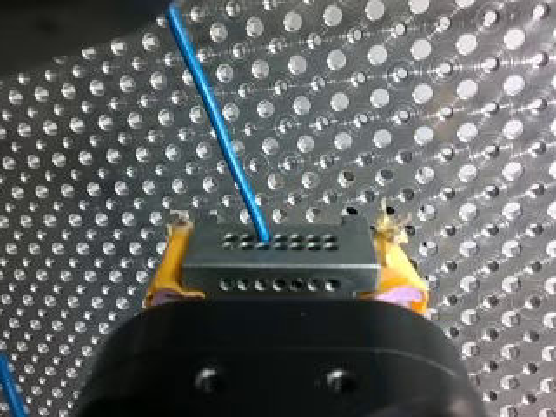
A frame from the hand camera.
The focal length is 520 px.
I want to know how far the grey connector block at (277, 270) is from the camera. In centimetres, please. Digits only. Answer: 11.2
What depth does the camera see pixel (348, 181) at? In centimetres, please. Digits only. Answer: 27.9
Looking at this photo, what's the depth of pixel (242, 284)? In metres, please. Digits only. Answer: 0.116
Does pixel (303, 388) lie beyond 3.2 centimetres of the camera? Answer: yes
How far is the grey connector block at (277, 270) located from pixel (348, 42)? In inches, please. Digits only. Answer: 6.8
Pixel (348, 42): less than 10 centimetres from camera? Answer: no
